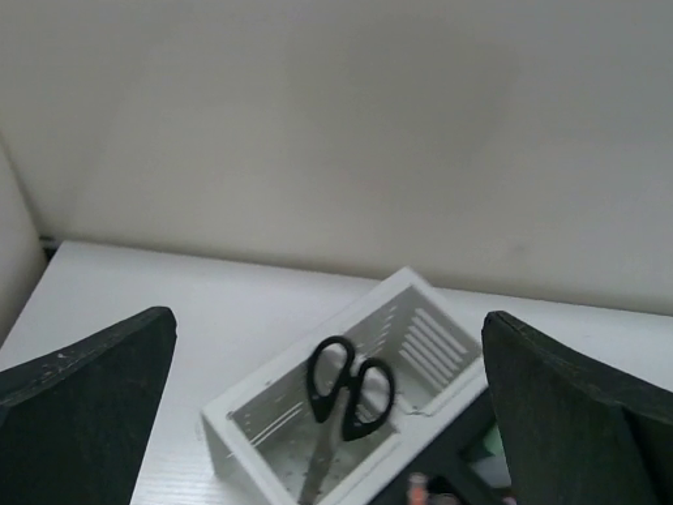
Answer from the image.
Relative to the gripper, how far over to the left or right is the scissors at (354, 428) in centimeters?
1.1 to the right

